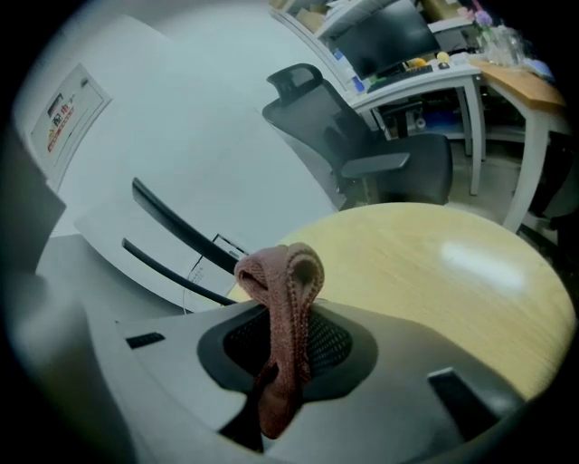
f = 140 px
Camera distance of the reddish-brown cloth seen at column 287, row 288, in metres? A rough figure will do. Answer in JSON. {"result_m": 0.08}
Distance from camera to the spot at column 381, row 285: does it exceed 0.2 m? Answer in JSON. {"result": false}
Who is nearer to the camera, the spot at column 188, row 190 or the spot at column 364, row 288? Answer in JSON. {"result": "spot at column 364, row 288"}
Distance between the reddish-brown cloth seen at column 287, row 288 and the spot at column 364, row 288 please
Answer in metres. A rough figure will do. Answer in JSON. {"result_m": 0.10}
